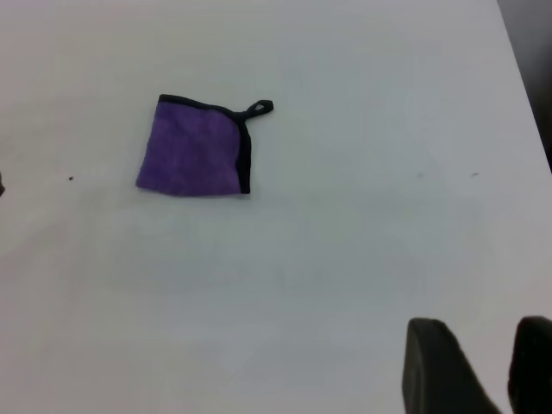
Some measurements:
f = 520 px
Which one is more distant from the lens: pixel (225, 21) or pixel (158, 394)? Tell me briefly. Pixel (225, 21), I'd say.
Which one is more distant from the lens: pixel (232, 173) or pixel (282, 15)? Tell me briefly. Pixel (282, 15), I'd say.
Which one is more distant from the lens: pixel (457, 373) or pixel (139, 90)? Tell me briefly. Pixel (139, 90), I'd say.
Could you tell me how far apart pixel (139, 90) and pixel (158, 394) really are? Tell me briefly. That's roughly 349 mm.
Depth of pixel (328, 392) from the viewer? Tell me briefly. Around 453 mm.
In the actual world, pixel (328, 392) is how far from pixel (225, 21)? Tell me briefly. Best guess: 474 mm.
